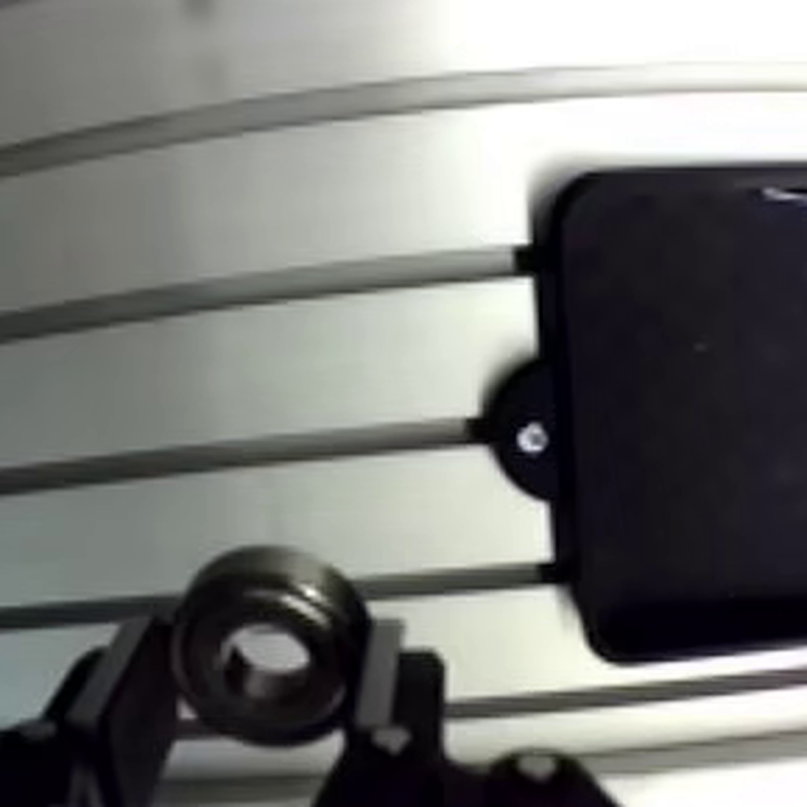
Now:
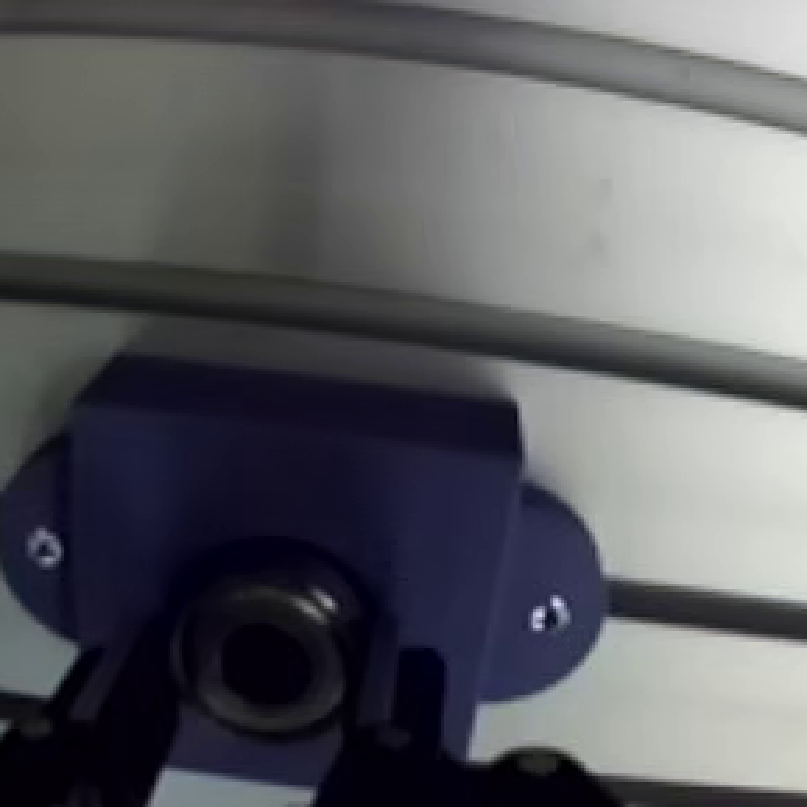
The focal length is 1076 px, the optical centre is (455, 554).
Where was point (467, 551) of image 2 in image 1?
out of view
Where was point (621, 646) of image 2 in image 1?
out of view
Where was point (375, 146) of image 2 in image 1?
out of view
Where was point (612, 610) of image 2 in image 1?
out of view
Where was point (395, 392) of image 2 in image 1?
out of view
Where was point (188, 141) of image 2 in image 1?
out of view
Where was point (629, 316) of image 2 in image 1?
out of view
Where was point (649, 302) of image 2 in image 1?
out of view
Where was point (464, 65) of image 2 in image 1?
out of view
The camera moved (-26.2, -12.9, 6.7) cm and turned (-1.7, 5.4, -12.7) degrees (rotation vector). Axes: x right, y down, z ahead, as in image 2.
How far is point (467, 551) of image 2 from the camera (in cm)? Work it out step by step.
Match in image 1: out of view, so can't triangulate
Depth by eye ≈ 17.9 cm
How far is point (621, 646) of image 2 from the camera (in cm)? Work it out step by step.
Match in image 1: out of view, so can't triangulate
Depth by eye ≈ 21.7 cm
